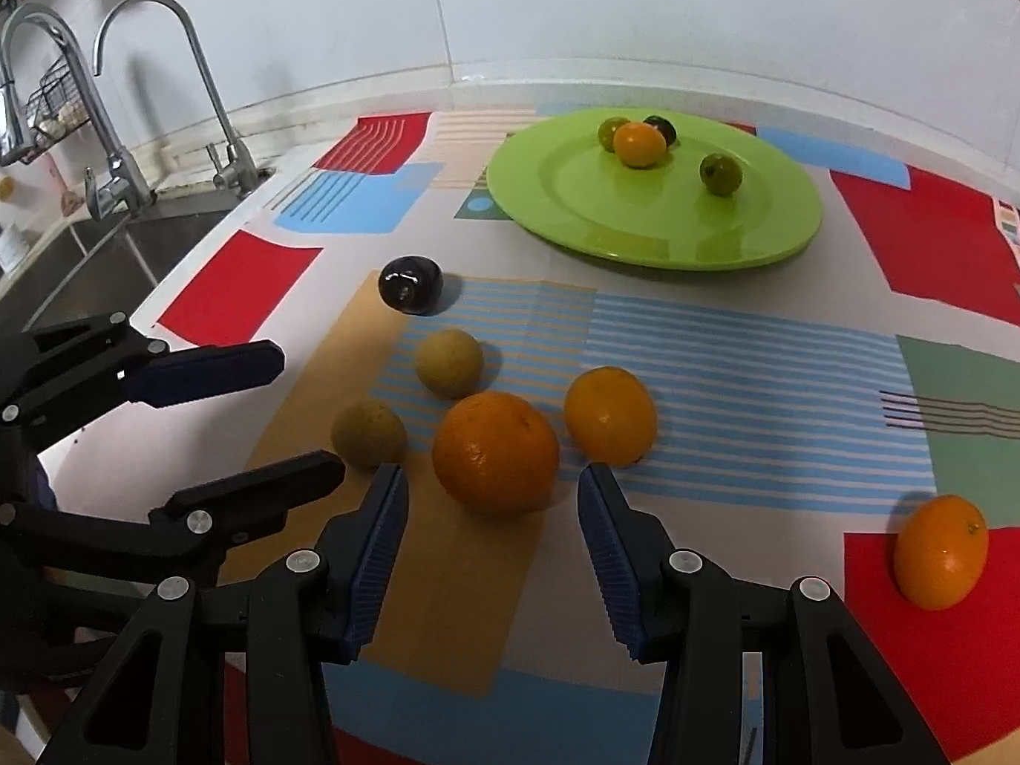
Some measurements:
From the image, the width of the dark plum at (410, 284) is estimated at 3 cm.
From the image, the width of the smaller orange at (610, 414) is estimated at 3 cm.
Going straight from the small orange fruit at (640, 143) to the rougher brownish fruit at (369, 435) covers 25 cm.
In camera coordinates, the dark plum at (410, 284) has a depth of 21 cm.
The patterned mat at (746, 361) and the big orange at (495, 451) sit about 12 cm from each other.
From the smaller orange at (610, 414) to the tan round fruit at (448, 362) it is 7 cm.
